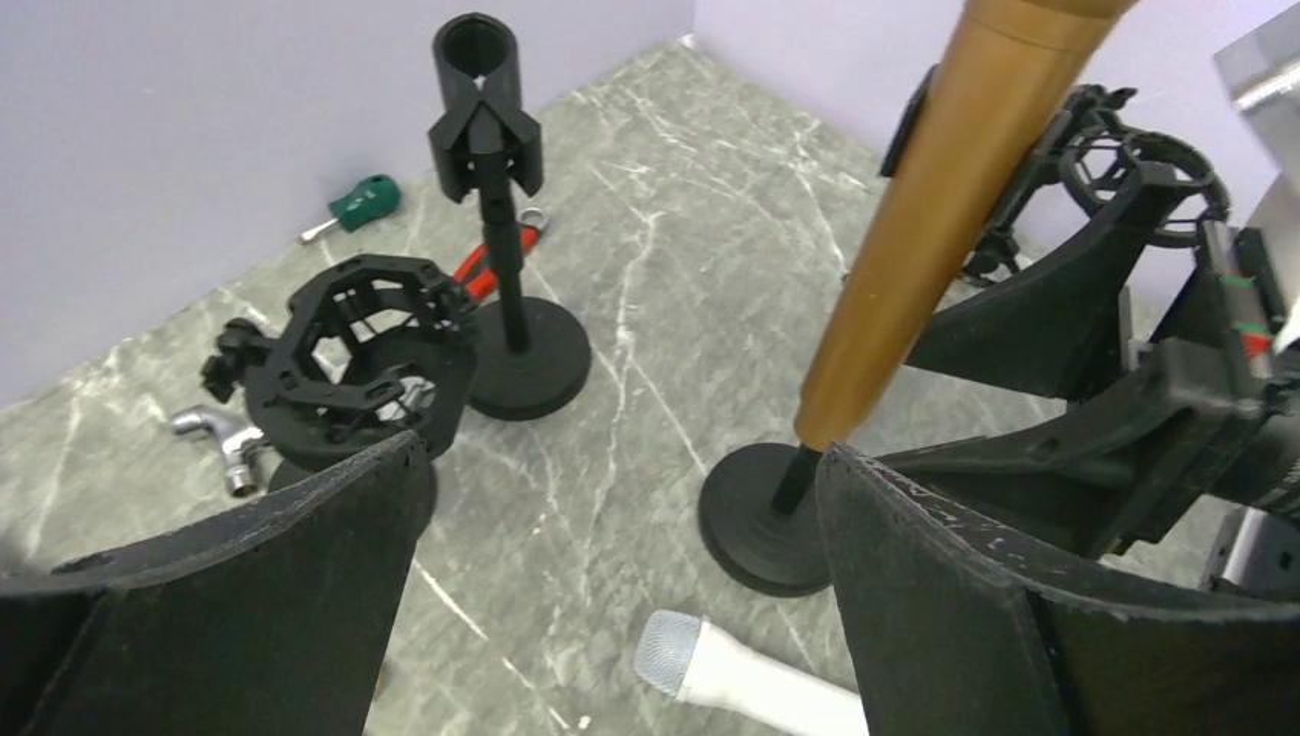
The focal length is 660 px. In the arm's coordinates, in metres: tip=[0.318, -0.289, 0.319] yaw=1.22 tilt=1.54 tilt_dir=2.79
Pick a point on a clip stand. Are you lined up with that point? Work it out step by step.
Clip stand: at (485, 138)
Where the gripper would land if lowered vertically: (604, 709)
Gap right in the image ≈ -0.071 m
Gap up in the image ≈ 0.203 m
Image right, in the arm's axes = (cos(yaw), sin(yaw)) = (cos(1.22), sin(1.22)) = (0.344, 0.939)
Image up, in the arm's axes = (-sin(yaw), cos(yaw)) = (-0.939, 0.344)
Move = gap right × image right + gap up × image up = -0.071 × (0.344, 0.939) + 0.203 × (-0.939, 0.344) = (-0.215, 0.003) m
Goal = tip + move = (0.318, -0.289) + (-0.215, 0.003) = (0.103, -0.286) m
Distance to move = √((-0.215)² + 0.003²) = 0.215 m
Lined up (within 0.02 m)? 0.215 ≥ 0.02, so no
